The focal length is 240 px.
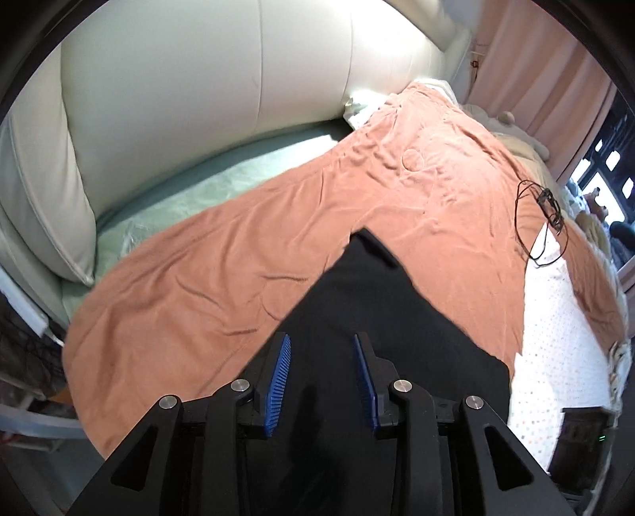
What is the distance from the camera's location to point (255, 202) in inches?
12.91

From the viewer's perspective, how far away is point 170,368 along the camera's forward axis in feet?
0.59

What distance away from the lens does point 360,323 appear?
21.3cm

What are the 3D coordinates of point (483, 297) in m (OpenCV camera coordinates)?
(0.294, 0.040, 0.364)

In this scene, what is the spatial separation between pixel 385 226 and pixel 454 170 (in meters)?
0.28

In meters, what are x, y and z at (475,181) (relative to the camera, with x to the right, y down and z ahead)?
(0.386, -0.231, 0.480)

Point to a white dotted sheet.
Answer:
(563, 357)

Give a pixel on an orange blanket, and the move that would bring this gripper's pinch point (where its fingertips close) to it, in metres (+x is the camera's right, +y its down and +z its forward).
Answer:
(237, 246), offset (-0.097, -0.069, 0.148)

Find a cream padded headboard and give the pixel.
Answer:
[198,79]

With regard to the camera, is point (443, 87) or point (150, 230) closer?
point (150, 230)

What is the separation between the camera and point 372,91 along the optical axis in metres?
0.51

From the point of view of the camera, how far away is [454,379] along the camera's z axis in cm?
20.4

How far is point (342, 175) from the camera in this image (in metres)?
0.43

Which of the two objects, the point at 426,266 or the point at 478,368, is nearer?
the point at 478,368

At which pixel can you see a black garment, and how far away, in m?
(380, 317), 0.221 m

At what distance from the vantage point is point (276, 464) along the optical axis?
13.4 cm

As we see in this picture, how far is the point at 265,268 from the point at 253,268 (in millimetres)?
15

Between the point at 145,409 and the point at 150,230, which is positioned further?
the point at 150,230

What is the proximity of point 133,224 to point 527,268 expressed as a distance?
0.83 meters

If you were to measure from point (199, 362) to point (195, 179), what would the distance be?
0.28m

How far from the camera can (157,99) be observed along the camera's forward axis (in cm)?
17.9

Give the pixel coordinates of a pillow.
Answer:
(43, 206)
